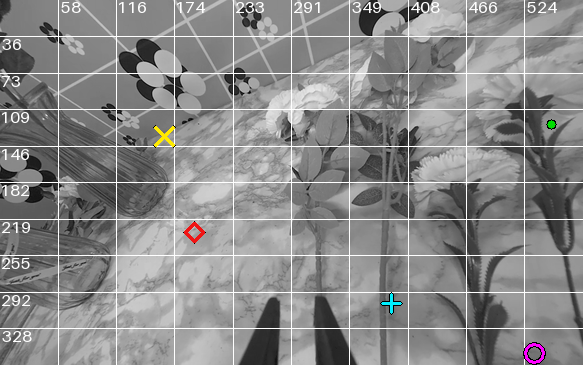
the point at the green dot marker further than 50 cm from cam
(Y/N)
N
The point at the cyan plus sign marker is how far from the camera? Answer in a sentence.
From the viewpoint of this photo, the point at the cyan plus sign marker is 19.3 cm away.
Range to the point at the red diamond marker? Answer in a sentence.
Measured from the camera, the point at the red diamond marker is 34.8 cm away.
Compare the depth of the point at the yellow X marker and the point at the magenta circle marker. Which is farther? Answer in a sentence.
Comparing how far the point at the yellow X marker and the point at the magenta circle marker are from the camera, the farther is the point at the yellow X marker.
